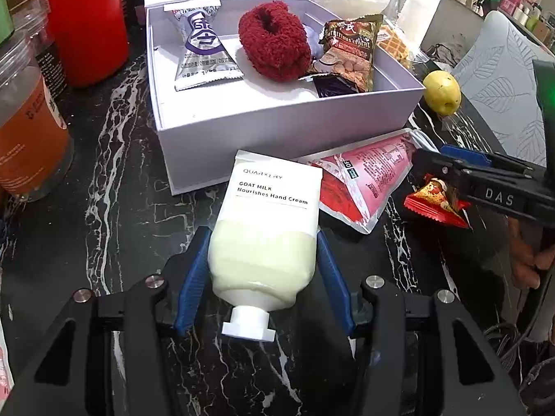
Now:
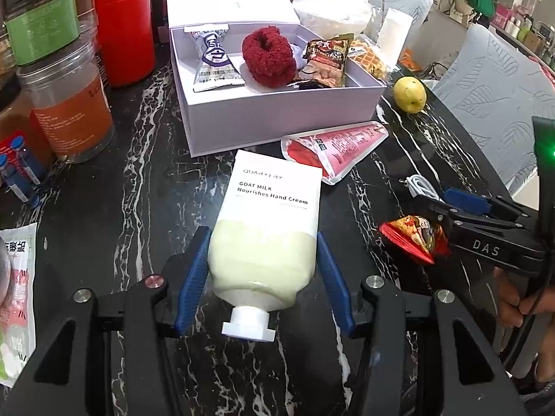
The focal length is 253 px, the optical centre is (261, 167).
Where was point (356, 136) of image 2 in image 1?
[391, 154]
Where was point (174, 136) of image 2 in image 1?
[149, 159]
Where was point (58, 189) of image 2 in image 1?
[14, 238]
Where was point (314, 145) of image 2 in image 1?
[341, 171]
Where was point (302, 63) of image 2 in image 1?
[318, 50]
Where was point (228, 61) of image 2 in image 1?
[220, 47]
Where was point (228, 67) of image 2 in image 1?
[220, 54]
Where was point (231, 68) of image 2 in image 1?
[224, 57]
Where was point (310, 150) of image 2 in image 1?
[336, 179]
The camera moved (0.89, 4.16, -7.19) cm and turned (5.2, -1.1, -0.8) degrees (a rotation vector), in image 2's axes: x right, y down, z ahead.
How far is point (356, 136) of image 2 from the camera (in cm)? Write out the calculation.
In image 1: (391, 154)
Lens distortion: too large to triangulate
Depth by eye ~ 26.5 cm
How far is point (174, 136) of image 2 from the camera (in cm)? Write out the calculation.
In image 1: (149, 159)
Lens distortion: too large to triangulate
Depth by eye ~ 25.1 cm
